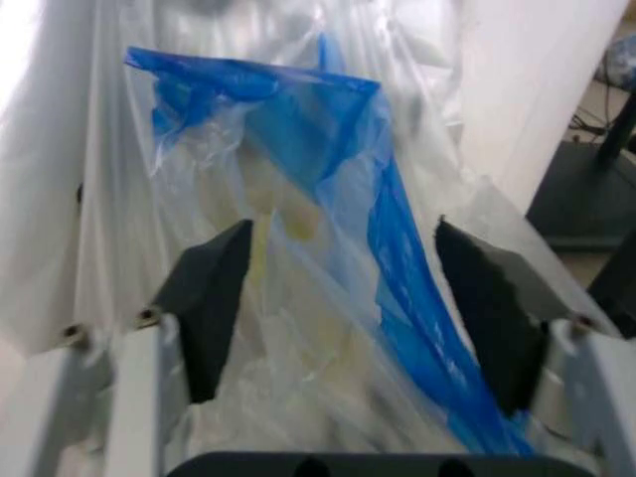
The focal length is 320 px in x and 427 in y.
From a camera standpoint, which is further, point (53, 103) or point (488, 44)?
point (488, 44)

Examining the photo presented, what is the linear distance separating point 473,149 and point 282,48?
28.4 cm

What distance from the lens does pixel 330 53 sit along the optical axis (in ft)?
0.63

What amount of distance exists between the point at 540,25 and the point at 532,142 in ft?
0.44

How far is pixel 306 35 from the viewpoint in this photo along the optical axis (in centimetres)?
18.5

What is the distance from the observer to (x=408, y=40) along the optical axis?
201 millimetres

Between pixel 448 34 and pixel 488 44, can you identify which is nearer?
pixel 448 34

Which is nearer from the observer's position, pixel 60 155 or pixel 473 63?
pixel 60 155

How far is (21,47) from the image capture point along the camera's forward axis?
10.9 centimetres

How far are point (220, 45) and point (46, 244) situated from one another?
0.11 metres

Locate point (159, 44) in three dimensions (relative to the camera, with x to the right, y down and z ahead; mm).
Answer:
(-81, -77, 166)

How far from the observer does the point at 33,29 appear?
10.9 centimetres

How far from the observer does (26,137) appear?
113mm

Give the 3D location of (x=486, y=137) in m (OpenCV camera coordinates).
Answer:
(0.201, -0.093, 0.381)

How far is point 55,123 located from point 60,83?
0.01 meters

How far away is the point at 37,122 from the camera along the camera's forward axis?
0.376 feet

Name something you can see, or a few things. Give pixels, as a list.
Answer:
- bag (299, 247)

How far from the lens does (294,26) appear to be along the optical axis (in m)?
0.18
